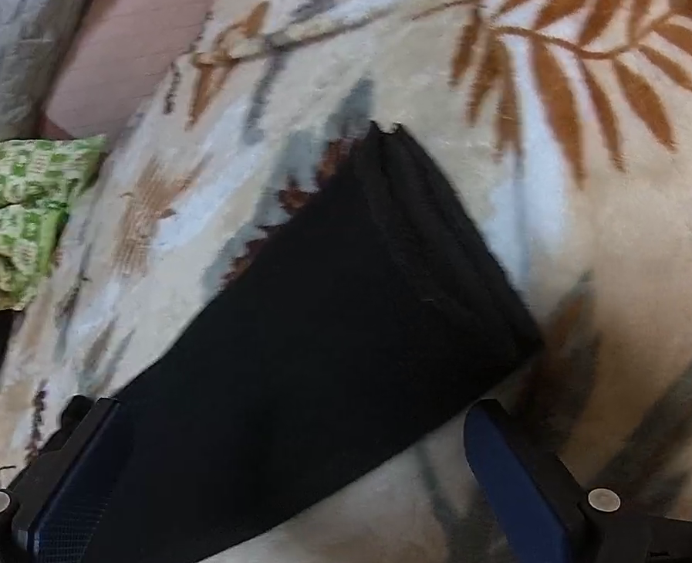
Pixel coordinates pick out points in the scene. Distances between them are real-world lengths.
Pixel (52,555) and pixel (405,8) sit about 25.4 centimeters from each other.
Pixel (463,185) lies at roughly 15.6 centimeters from the camera.
The camera depth at pixel (335,106) is 23.4 centimeters.
In the real scene, pixel (452,229) and pixel (582,338) are separated by 4.9 centimeters, point to point.
Between pixel (308,97) and pixel (582,338), the lens is nearest to pixel (582,338).
